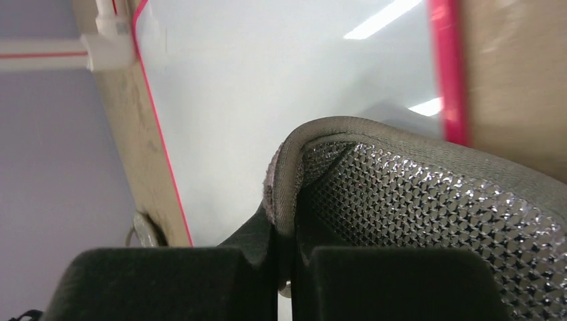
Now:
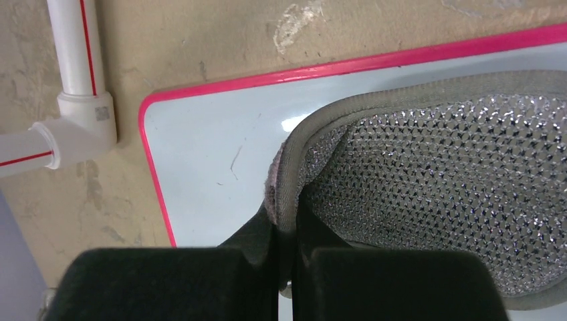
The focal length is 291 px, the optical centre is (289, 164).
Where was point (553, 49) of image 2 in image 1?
out of view
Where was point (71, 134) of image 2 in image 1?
[101, 43]
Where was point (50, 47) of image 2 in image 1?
[111, 2]
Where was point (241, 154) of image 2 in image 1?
[185, 24]
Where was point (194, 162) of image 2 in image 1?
[170, 50]
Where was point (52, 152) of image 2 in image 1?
[86, 54]
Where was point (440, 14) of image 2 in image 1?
out of view
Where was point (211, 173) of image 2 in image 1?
[177, 54]
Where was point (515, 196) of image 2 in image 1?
out of view
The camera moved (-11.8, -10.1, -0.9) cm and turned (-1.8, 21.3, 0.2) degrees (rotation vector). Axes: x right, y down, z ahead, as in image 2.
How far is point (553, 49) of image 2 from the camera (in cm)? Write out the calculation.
Same point in image 1: out of view, so can't triangulate
Depth ≈ 9.4 cm
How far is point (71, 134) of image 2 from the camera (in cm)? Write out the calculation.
Same point in image 1: (101, 43)
Lens distortion: small
Without the rotation = (101, 43) rotated by (1.8, -21.3, -0.2) degrees = (-121, -23)
Parallax in x = -121 - 71 = -192 px
Pixels from centre = -121 - 289 = -410 px
Depth = (focal length * move right - pixels from centre * move ahead) / parallax = (291 * (-11.8) - (-410) * (-0.9)) / (-192) = (-3433.8 - 369) / (-192) = -3802.8 / (-192) = 19.8 cm
